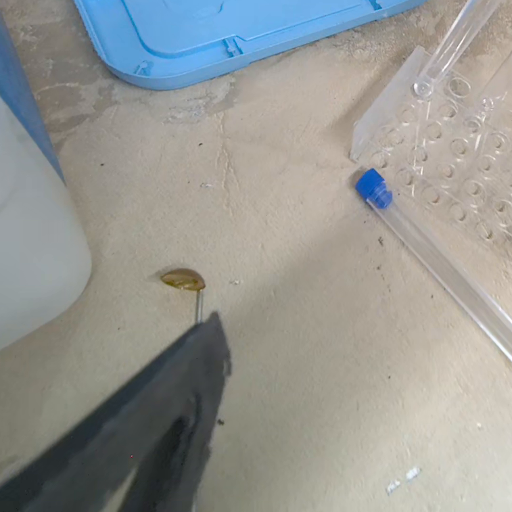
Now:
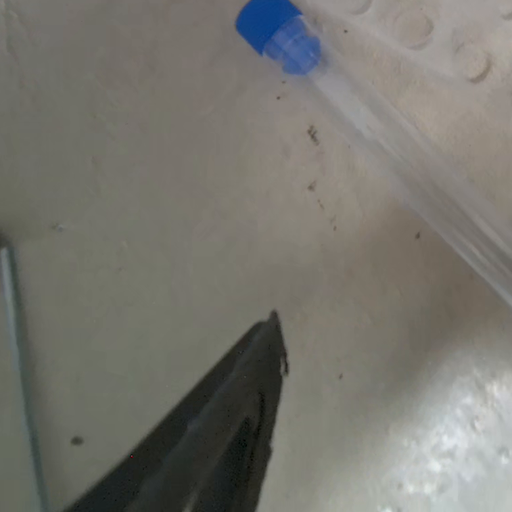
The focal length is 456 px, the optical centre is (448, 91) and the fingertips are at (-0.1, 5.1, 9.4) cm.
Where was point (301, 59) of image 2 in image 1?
[384, 201]
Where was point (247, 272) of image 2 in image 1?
[340, 312]
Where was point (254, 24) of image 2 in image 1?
[367, 181]
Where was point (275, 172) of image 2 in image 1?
[360, 259]
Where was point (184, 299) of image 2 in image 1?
[303, 327]
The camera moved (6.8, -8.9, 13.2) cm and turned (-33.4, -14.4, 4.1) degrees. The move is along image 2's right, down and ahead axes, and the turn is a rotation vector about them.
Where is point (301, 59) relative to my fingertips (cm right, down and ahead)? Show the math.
In image 1: (384, 201)
Lens distortion: small
With the camera's turn undone = (384, 201) rotated by (33.4, 14.4, -4.1) degrees = (501, -75)
Disparity in x = 501 - 301 = 200 px
Pixels from centre = 501 - 448 = 53 px
Depth = (focal length · move right - pixels from centre · move ahead) / disparity = (456 · 6.8 - 53 · 13.2) / 200 = (3100.8 - 699.6) / 200 = 2401.2 / 200 = 12.0 cm
Right of the camera = (x - centre x) · depth / focal length = (301 - 448) · 12.0 / 456 = -3.9 cm
Down from the camera = (y - centre y) · depth / focal length = (59 - 91) · 12.0 / 456 = -0.8 cm
Offset = (right, down, depth) - fingertips = (-3.9, -0.8, 12.0) - (-0.1, 5.1, 9.4) = (-3.8, -5.9, 2.6) cm
Between the fingers? no
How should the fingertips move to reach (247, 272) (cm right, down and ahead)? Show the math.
In image 1: (340, 312)
Lens distortion: small
With the camera's turn undone = (340, 312) rotated by (33.4, 14.4, -4.1) degrees = (469, 30)
Disparity in y = 30 - 272 = -242 px
Pixels from centre = 30 - 91 = -61 px
Depth = (focal length · move down - pixels from centre · move ahead) / disparity = (456 · (-8.9) - (-61) · 13.2) / (-242) = (-4058.4 - (-805.2)) / (-242) = -3253.2 / (-242) = 13.4 cm
Right of the camera ≈ -5.9 cm
Down from the camera ≈ 5.0 cm
Offset = (right, down, depth) - fingertips = (-5.9, 5.0, 13.4) - (-0.1, 5.1, 9.4) = (-5.8, -0.1, 4.0) cm
Between the fingers? no
